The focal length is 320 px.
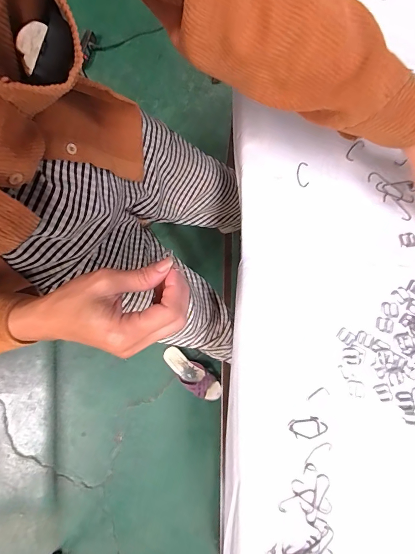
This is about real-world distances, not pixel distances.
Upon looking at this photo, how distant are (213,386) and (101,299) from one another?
0.907 meters

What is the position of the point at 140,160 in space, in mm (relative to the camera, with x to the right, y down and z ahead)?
(-96, -167, 442)

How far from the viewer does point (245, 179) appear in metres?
0.387

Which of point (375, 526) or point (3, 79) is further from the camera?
point (375, 526)

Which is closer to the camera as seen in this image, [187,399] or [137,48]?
[187,399]

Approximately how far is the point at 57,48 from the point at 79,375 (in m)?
1.077

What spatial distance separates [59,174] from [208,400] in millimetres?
904

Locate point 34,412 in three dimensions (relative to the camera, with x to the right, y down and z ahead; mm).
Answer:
(-574, 443, 1089)

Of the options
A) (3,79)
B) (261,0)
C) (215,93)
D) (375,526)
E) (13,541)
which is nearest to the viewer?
(3,79)

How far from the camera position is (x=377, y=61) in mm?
238

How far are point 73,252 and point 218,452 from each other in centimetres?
89.5

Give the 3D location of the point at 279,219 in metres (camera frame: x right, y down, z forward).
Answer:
(0.086, -0.070, 0.380)

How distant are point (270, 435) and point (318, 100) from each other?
321 mm

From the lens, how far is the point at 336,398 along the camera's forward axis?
345mm

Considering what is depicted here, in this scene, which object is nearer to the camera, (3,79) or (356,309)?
(3,79)

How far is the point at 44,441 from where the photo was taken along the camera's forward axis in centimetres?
108.1

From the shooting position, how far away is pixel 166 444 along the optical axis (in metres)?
1.076

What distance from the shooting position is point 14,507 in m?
1.075

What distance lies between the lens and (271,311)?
0.363 meters

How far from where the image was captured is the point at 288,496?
0.330 meters

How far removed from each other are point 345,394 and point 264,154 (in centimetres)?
28.7

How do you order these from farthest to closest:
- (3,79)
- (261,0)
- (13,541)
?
1. (13,541)
2. (261,0)
3. (3,79)

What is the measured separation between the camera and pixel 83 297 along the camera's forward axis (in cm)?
24.7
